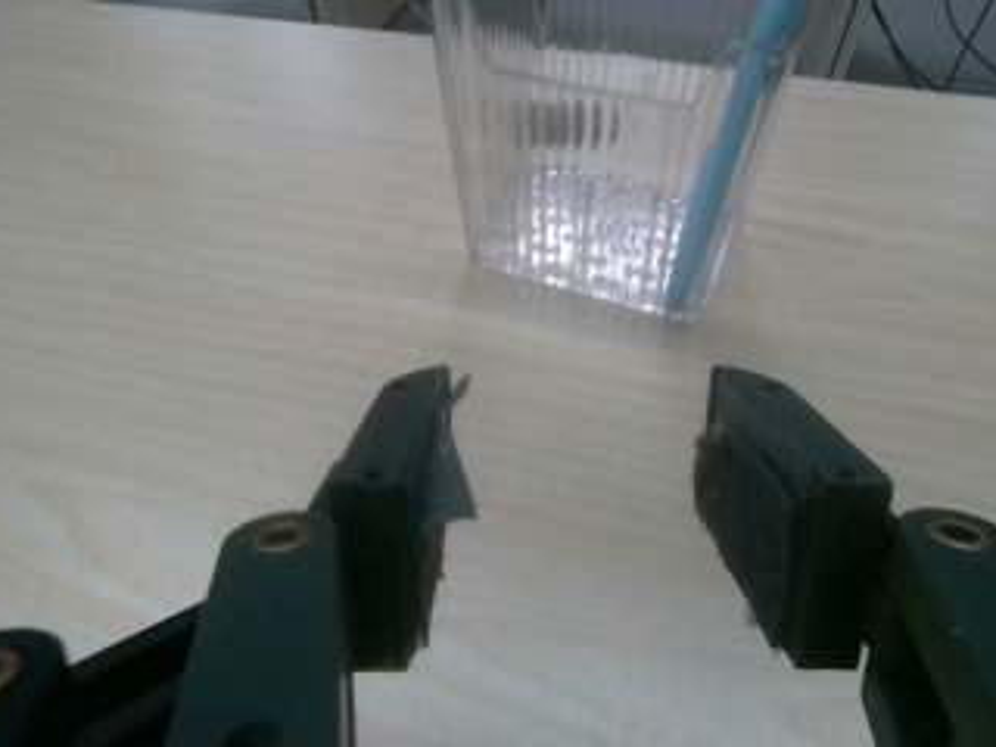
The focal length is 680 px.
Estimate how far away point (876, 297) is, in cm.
26.1
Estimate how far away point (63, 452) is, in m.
0.223
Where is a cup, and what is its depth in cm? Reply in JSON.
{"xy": [608, 94], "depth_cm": 19.5}
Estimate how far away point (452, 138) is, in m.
0.234
